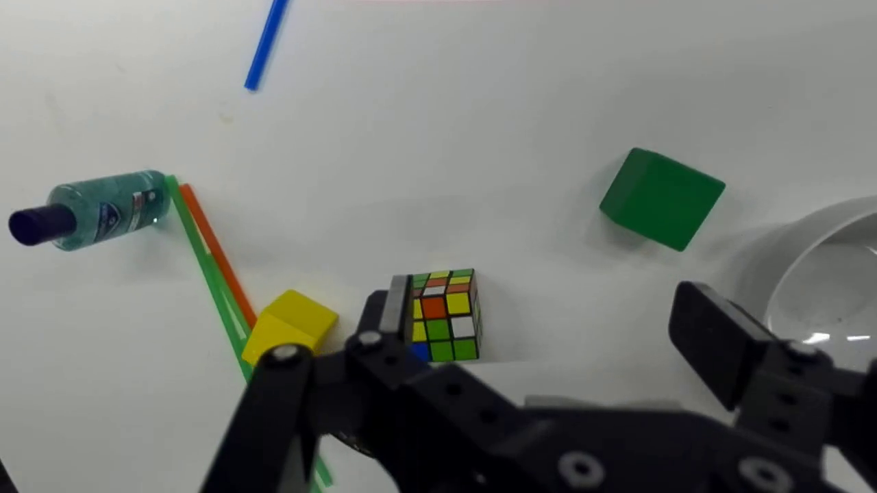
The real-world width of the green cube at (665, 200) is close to 6.4 cm.
